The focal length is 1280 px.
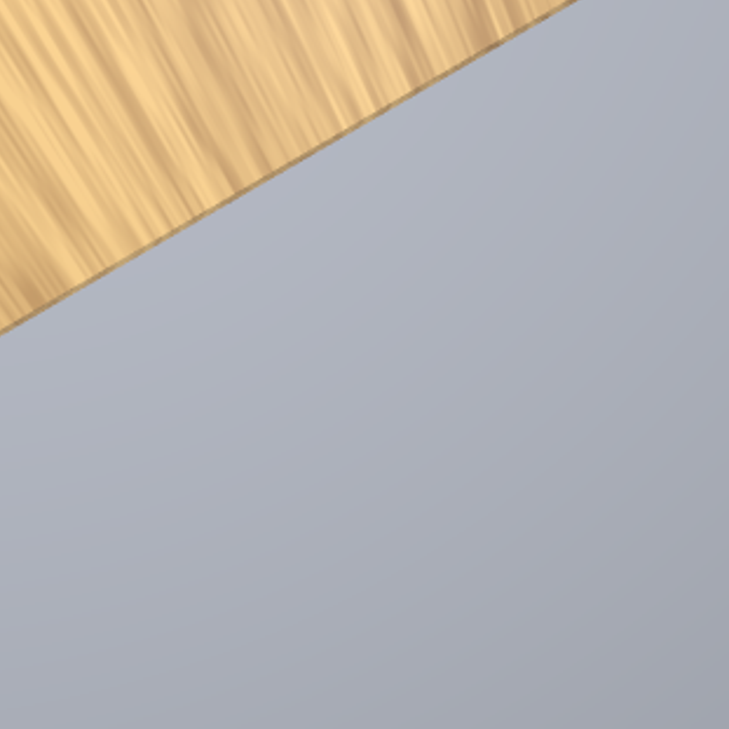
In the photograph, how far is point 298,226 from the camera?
1.243 m

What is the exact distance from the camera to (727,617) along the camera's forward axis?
1.683 m

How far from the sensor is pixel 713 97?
1326mm

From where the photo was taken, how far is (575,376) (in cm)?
143.1

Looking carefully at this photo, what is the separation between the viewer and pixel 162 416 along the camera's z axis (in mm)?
1289

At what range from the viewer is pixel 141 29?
0.206 metres

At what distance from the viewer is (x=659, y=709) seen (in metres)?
1.723

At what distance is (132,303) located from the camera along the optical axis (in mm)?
1223
